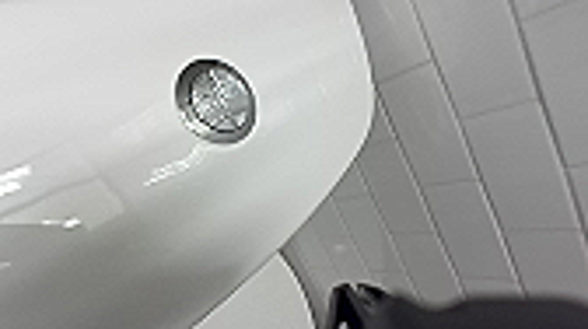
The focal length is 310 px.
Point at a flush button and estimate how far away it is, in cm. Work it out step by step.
Position in the image: (211, 99)
Endpoints: (176, 101), (253, 101)
Apparent span = 253 - 176 = 77 px
Actual span ≈ 5.3 cm
Distance = focal length * actual span / apparent span = 310 * 5.3 / 77 = 21.3 cm
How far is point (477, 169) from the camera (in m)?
0.371
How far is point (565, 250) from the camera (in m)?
0.350
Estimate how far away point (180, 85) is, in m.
0.192
